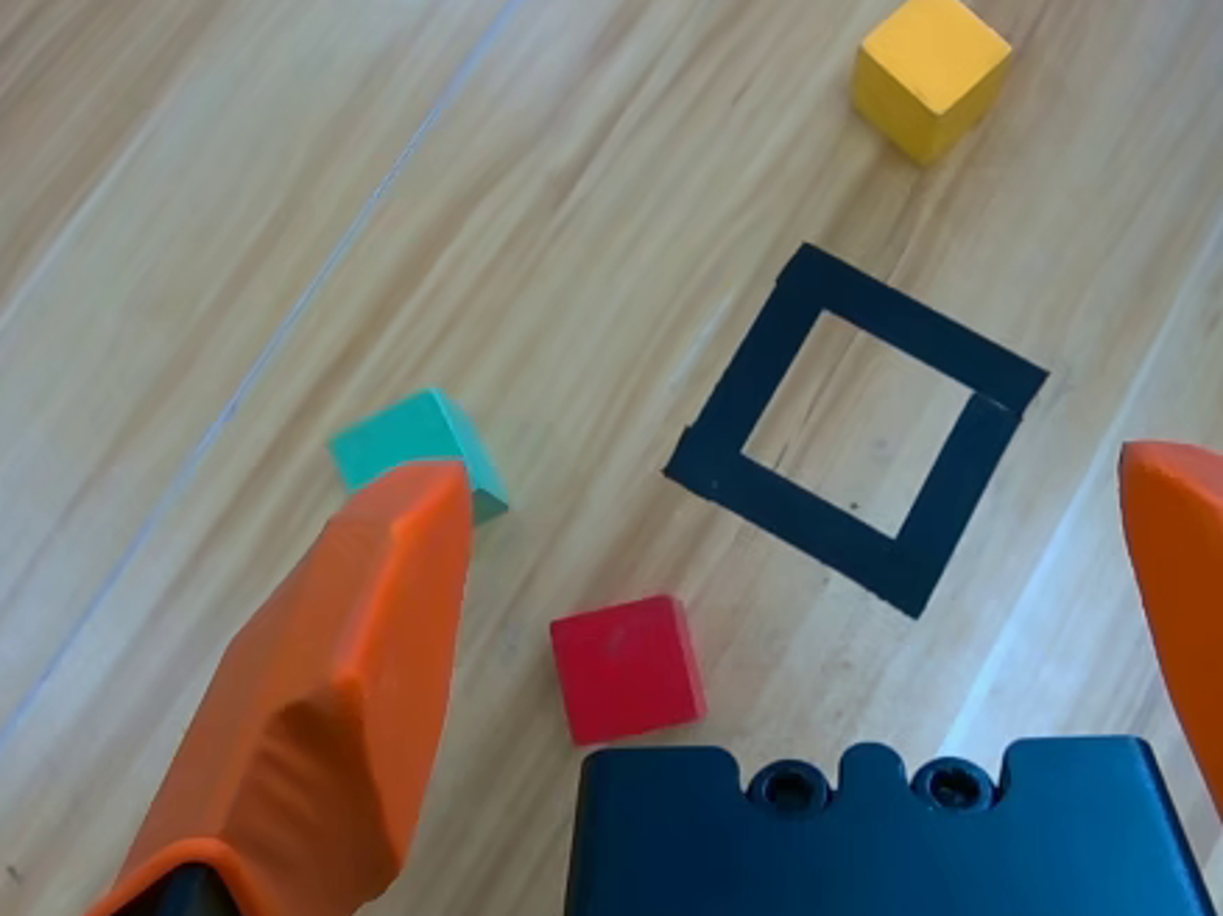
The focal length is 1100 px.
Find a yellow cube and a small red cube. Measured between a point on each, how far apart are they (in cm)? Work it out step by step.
Yellow cube: at (934, 60), depth ≈ 38.4 cm
Small red cube: at (629, 674), depth ≈ 33.9 cm
Difference across the image ≈ 22.9 cm
Depth difference = 38.4 − 33.9 = 4.5 cm
Straight-line distance = √(difference across the image² + depth difference²) = √(22.9² + 4.5²) = 23.3 cm
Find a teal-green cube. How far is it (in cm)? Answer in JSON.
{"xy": [417, 428], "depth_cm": 36.0}
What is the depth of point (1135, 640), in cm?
37.1
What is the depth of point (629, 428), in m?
0.398
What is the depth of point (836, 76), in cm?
42.7
